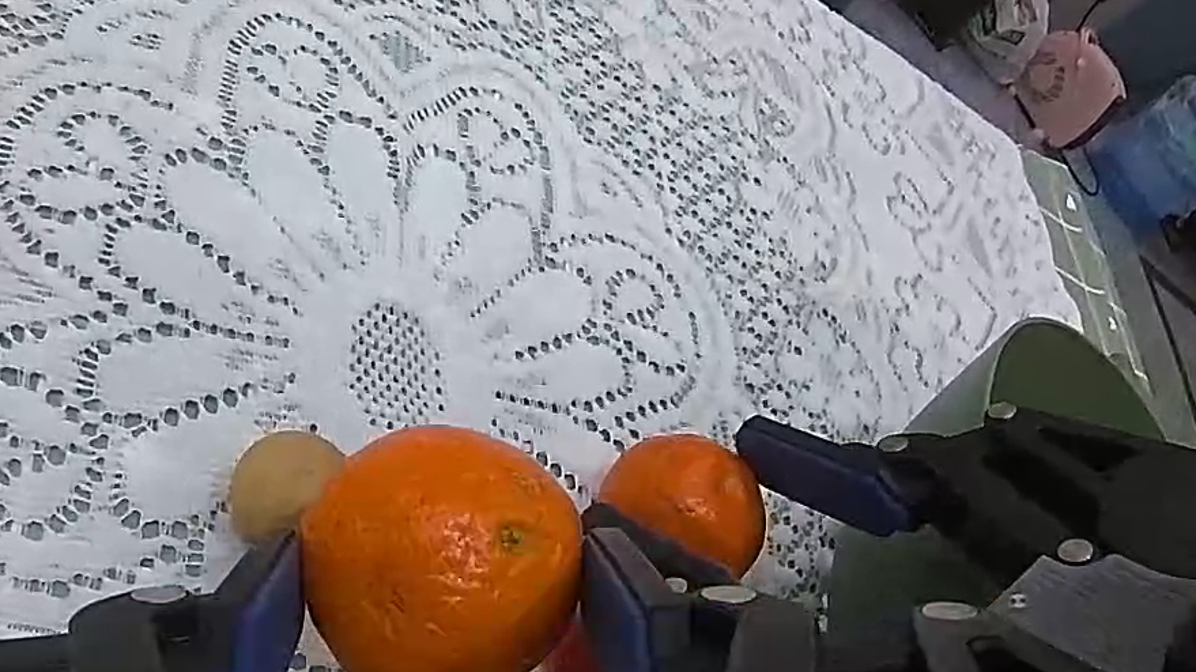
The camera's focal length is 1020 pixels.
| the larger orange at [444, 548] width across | 40 mm |
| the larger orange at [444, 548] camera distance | 137 mm |
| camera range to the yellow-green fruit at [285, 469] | 200 mm |
